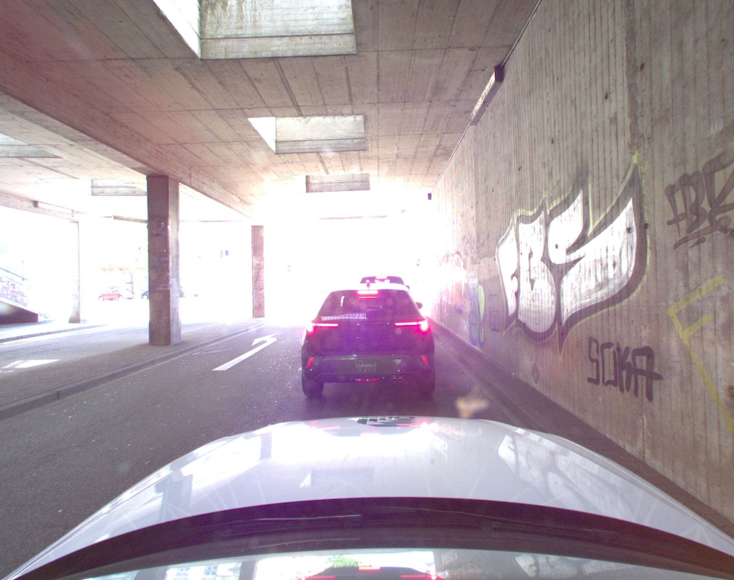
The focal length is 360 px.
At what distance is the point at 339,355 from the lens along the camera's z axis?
4.57m

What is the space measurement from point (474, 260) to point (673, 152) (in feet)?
16.8

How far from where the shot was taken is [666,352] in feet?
8.10

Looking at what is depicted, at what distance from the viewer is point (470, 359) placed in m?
6.58

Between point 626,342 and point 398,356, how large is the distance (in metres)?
2.43

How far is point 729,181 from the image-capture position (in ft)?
6.42

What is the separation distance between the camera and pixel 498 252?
235 inches

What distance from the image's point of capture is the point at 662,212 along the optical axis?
247 cm

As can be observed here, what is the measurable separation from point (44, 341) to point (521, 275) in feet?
46.1

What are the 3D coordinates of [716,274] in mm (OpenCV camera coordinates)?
(2141, -94, 2073)

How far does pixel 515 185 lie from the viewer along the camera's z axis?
201 inches

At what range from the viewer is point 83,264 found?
16374mm

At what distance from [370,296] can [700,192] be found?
354cm

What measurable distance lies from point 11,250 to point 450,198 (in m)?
19.9

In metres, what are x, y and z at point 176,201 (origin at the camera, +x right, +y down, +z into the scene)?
(-4.78, -2.23, 9.17)

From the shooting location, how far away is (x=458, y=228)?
9.03m

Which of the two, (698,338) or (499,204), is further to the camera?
(499,204)

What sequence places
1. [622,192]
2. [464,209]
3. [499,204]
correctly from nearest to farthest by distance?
[622,192], [499,204], [464,209]

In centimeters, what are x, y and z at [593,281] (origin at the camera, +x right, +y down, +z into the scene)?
(218, -8, 329)

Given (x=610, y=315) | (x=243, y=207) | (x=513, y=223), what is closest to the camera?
(x=610, y=315)

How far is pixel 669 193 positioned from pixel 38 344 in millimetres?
14423

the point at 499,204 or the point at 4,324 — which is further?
the point at 4,324
